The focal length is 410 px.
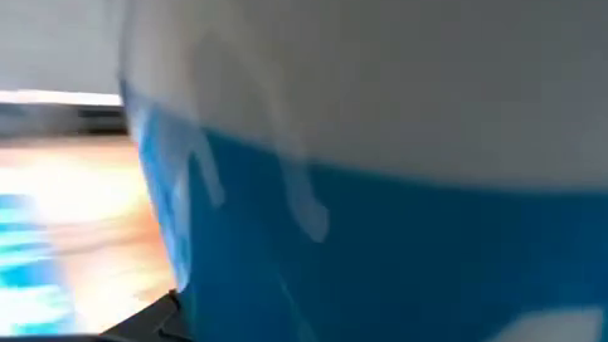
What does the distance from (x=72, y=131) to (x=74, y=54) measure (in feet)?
0.313

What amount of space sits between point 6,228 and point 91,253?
0.059 m

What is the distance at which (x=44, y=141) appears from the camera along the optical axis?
339 mm

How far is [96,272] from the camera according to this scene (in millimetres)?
313

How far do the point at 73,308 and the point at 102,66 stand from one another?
25.0 cm

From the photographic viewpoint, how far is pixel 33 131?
33.7cm

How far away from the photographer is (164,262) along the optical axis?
1.173ft

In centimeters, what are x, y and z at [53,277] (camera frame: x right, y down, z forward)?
(-18.3, 7.7, 29.0)

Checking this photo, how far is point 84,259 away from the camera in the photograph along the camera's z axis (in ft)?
1.025

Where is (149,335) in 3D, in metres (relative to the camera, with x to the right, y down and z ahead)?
(-0.023, 0.024, 0.059)

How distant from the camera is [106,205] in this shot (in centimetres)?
34.8

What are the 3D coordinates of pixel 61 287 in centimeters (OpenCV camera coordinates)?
(-17.7, 8.5, 29.0)

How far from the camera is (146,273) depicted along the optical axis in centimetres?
34.1

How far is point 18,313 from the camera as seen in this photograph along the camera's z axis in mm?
263

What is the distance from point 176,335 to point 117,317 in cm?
29.1

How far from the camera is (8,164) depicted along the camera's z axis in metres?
0.310
